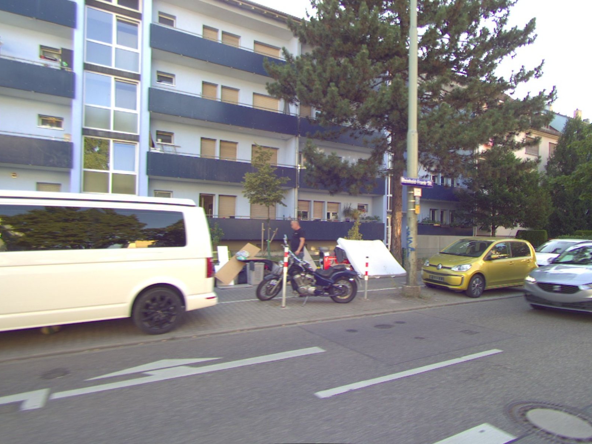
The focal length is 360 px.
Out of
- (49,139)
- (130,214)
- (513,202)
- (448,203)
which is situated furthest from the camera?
(448,203)

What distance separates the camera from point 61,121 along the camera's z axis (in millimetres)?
16034

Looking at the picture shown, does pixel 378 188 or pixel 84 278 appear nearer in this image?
pixel 84 278

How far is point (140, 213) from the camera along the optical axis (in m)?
5.55

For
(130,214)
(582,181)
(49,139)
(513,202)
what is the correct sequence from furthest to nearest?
(513,202), (582,181), (49,139), (130,214)

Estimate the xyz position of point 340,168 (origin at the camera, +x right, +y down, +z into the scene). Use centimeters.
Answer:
(156, -175, 1245)

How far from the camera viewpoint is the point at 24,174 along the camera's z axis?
50.8 feet

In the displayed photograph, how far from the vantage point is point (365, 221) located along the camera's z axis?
73.0ft

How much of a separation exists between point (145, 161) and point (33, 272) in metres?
12.5

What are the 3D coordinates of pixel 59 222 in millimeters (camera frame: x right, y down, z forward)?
(-3168, 10, 5075)

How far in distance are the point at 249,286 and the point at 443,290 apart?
500cm

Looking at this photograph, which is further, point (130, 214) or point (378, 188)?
point (378, 188)

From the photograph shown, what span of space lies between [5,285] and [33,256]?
436mm

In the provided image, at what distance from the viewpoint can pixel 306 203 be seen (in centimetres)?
2191

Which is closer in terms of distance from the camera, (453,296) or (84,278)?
(84,278)

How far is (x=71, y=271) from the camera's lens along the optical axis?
5.06 metres

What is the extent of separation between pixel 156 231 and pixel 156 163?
12.1 meters

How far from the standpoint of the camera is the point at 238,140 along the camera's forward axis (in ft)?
64.6

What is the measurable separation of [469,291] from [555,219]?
25.5 metres

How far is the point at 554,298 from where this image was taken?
24.0 feet

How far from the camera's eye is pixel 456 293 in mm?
8989

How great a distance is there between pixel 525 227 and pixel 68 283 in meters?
29.1

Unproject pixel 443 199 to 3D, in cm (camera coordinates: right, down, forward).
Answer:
(1127, -161, 2725)
